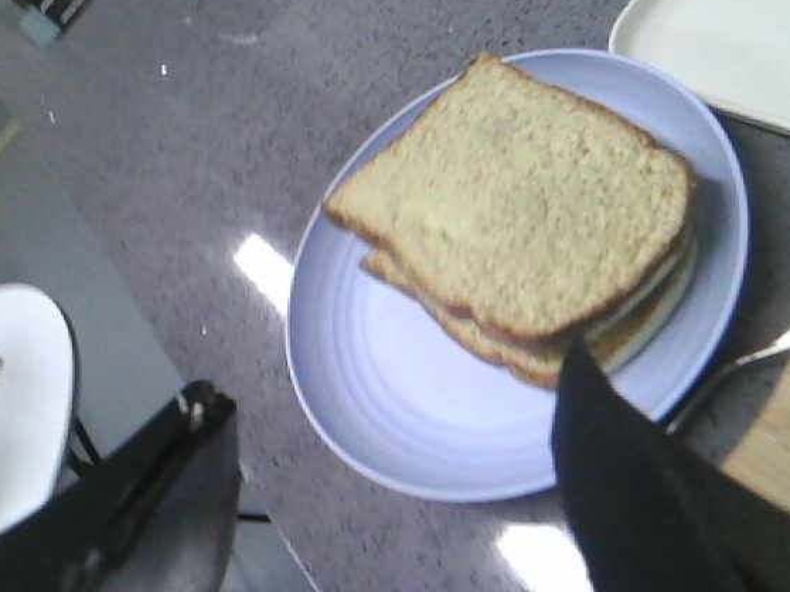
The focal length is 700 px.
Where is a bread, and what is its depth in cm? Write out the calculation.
Position in the image: (523, 203)
Edge pixels: (431, 305), (606, 109)
Apparent size = √((606 − 431)² + (305 − 109)²) = 263 px
True size ≈ 10.4 cm
Distance from the camera = focal length × true size / apparent size = 700 × 10.4 / 263 = 27.7 cm
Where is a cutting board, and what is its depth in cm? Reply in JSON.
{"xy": [783, 456], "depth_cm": 21.9}
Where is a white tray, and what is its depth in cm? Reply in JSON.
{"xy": [729, 14], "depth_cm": 31.6}
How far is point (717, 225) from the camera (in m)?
0.259
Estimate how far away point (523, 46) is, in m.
0.390
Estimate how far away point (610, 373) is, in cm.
27.7
